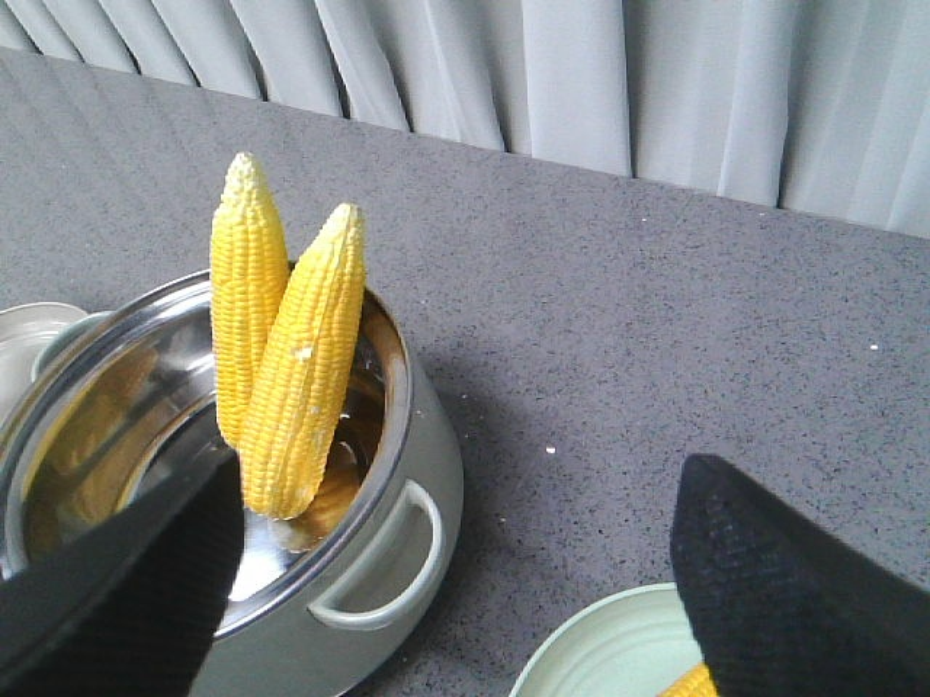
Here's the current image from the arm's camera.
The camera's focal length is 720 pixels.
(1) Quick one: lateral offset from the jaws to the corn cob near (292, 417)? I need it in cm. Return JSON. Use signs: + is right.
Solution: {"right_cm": -8.9}
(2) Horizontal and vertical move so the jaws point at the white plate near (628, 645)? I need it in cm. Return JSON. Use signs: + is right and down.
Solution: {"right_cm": 8.7, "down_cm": 22.2}
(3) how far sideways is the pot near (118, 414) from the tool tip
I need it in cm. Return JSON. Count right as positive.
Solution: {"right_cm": -21.2}
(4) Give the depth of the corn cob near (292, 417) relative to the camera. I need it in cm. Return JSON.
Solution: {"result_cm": 38.2}
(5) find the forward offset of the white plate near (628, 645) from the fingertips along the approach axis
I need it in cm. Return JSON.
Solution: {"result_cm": 19.1}
